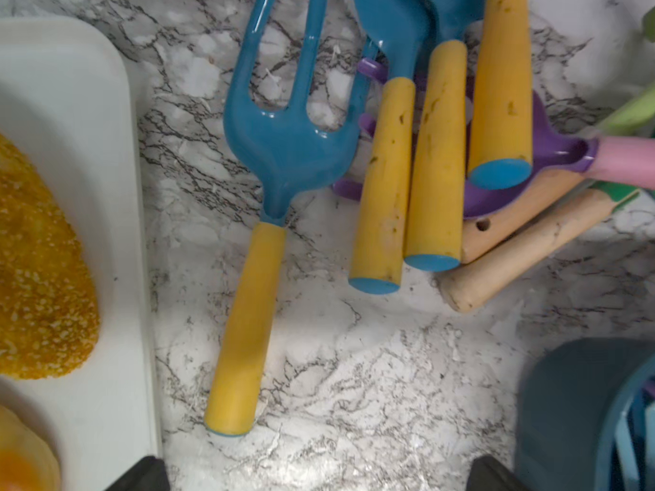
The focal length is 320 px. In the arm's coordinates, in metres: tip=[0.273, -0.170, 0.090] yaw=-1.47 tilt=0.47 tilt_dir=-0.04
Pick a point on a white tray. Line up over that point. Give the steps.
White tray: at (36, 74)
Going straight down, the gripper lands at: (300, 385)
Gap right in the picture: about -0.138 m
Gap up in the picture: about 0.158 m
Picture right, in the arm's axes = (cos(yaw), sin(yaw)) = (cos(-1.47), sin(-1.47)) = (0.101, -0.995)
Picture up, in the arm's axes = (-sin(yaw), cos(yaw)) = (0.995, 0.101)
Move = gap right * picture right + gap up * picture up = -0.138 * (0.101, -0.995) + 0.158 * (0.995, 0.101) = (0.143, 0.153) m
Goal = tip + move = (0.273, -0.170) + (0.143, 0.153) = (0.416, -0.017) m
Distance to move = sqrt(0.143^2 + 0.153^2) = 0.209 m
Lined up already (within 0.02 m)? 0.209 >= 0.02, so no
